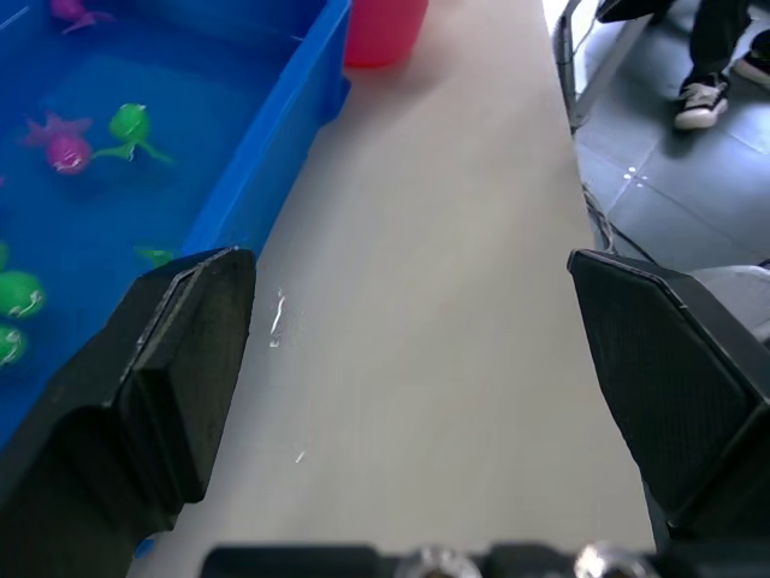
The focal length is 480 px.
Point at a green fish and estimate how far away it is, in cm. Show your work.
Location: (129, 125)
Edge pixels: (132, 159), (134, 104)
Apparent size = √((134 - 132)² + (159 - 104)²) = 55 px
Real size ≈ 2.5 cm
Depth = focal length · real size / apparent size = 480 · 2.5 / 55 = 21.8 cm
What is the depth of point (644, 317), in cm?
7.5
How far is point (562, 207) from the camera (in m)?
0.268
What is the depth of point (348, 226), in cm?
23.8
